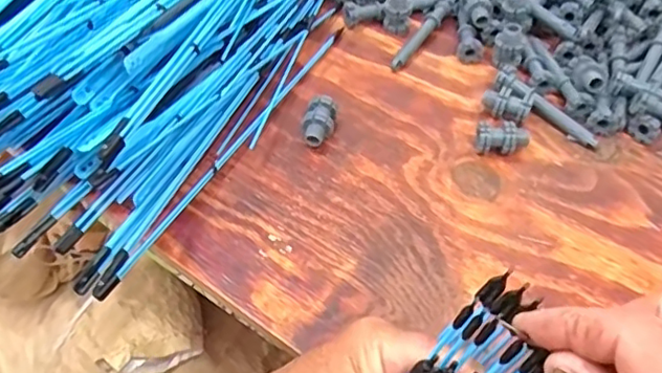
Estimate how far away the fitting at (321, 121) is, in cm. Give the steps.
Edge pixels: (324, 94), (313, 147)
Real span ≈ 4.1 cm
Apparent span = sqrt((324 - 313)^2 + (147 - 94)^2) = 54 px
Focal length ≈ 620 px
Distance = focal length * real span / apparent span = 620 * 4.1 / 54 = 47.1 cm
